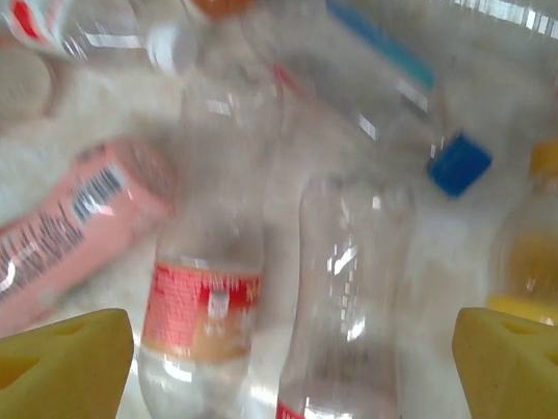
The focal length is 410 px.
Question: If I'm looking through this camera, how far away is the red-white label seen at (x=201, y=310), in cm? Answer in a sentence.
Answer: From the viewpoint of this photo, the red-white label seen at (x=201, y=310) is 20.8 centimeters away.

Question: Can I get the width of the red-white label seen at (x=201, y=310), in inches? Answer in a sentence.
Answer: To grasp the red-white label seen at (x=201, y=310), the gripper must open about 2.3 inches.

